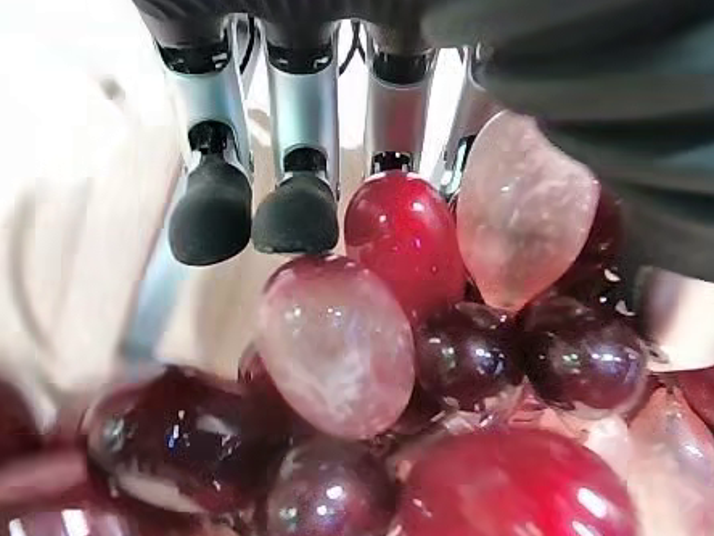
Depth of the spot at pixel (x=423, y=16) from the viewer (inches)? 2.5 inches.
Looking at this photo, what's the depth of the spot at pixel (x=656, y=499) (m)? 0.102 metres.
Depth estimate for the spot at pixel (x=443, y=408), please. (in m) 0.078 metres.
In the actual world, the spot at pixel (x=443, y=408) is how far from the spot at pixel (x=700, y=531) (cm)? 8.1 centimetres.
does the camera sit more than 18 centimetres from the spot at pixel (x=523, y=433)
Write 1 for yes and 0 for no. 0
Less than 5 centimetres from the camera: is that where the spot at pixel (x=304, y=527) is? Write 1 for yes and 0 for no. 0
